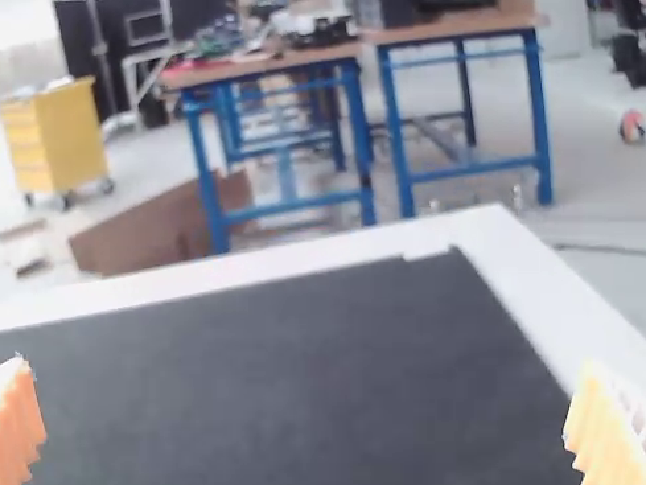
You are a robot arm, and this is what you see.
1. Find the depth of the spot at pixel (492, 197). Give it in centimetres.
roughly 376.7 centimetres
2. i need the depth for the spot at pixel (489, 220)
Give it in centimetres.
roughly 112.1 centimetres
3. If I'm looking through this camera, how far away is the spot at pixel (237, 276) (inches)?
roughly 41.3 inches
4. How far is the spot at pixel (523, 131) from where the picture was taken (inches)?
roughly 194.3 inches
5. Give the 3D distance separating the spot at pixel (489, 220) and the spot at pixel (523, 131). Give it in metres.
roughly 4.058 metres
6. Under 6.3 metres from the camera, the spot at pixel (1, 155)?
no
